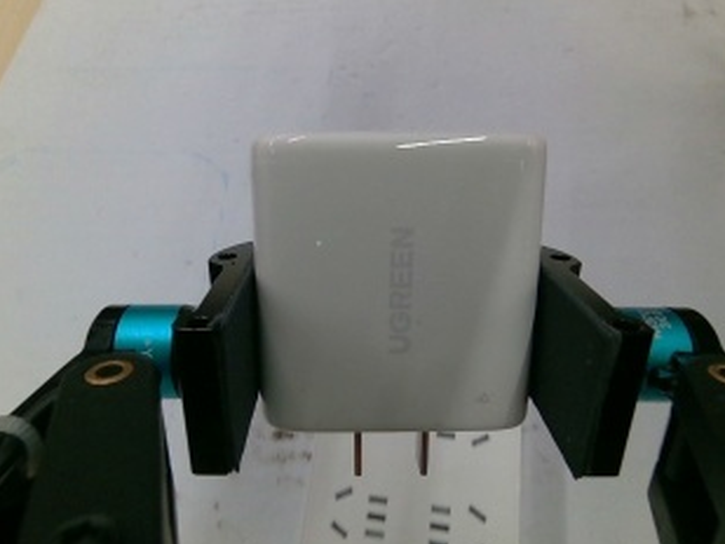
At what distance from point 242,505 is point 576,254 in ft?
0.686

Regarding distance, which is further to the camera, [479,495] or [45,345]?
[45,345]

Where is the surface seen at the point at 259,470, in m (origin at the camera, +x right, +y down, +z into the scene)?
(-0.050, 0.095, 0.242)

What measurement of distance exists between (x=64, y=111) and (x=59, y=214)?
0.086 metres

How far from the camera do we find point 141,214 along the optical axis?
0.306 meters

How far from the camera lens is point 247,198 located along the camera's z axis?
0.997ft

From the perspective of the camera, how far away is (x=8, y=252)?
305 millimetres

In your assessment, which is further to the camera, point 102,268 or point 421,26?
point 421,26

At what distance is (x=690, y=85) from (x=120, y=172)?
0.352 metres

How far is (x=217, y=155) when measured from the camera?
31.8cm

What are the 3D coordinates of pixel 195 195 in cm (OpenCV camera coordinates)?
(-10.2, -4.7, 30.8)

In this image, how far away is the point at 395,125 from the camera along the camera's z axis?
0.314 m

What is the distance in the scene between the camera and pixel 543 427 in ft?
0.785

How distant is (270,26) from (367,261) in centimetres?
33.9

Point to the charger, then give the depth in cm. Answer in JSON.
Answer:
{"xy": [397, 277], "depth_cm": 7.4}

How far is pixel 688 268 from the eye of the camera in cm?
26.3

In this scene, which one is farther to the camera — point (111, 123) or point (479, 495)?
point (111, 123)

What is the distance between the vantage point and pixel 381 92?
325 millimetres
